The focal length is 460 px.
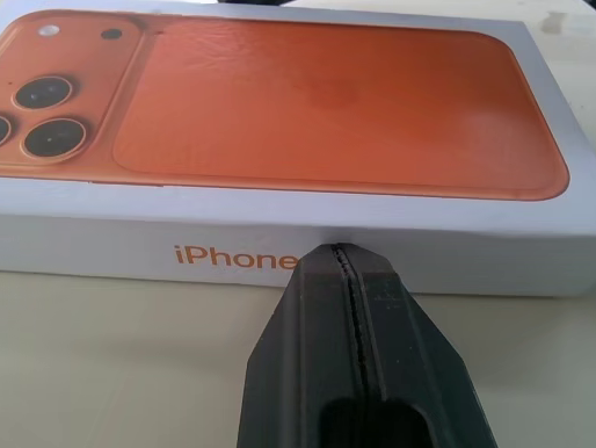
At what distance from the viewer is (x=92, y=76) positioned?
12.4 centimetres

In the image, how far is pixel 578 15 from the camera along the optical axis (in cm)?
29.1

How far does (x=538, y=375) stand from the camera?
0.104 meters

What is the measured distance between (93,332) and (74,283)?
1.6 cm

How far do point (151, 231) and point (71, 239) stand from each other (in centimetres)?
2.0

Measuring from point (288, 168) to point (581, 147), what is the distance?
0.073 m

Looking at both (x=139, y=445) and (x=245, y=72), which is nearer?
(x=139, y=445)

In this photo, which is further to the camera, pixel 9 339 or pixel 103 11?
pixel 103 11

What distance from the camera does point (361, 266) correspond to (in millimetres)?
77

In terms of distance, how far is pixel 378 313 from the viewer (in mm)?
66

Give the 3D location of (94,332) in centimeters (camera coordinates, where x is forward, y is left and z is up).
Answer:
(10.5, 4.7, -2.5)

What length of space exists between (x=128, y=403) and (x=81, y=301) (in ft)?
0.096

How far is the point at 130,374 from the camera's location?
3.92 inches

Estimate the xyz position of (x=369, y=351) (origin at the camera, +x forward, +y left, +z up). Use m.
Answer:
(0.060, -0.009, -0.017)

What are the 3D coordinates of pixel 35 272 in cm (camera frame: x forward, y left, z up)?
(11.3, 6.6, -1.2)

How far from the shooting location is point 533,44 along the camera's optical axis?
145 millimetres

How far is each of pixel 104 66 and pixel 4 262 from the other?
59 millimetres

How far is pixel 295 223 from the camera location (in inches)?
3.61

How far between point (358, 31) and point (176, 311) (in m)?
0.101

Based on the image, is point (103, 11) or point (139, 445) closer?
point (139, 445)

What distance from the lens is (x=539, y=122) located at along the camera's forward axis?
118 millimetres
